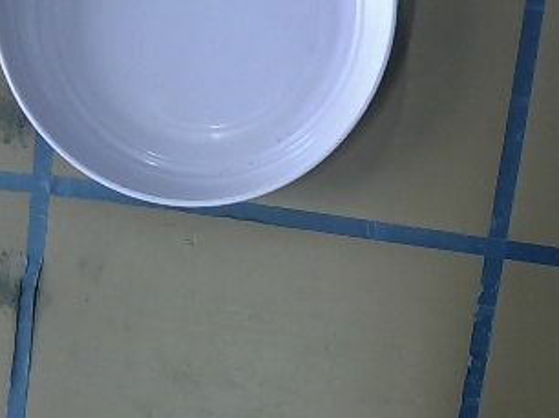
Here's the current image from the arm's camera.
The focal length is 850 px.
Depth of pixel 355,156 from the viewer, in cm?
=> 43.8 cm
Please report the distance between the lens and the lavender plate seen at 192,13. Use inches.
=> 17.6 in
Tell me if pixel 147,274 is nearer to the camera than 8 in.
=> no
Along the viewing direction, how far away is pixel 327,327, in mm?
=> 442 mm
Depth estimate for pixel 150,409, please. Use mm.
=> 461 mm
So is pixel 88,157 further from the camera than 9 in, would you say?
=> yes
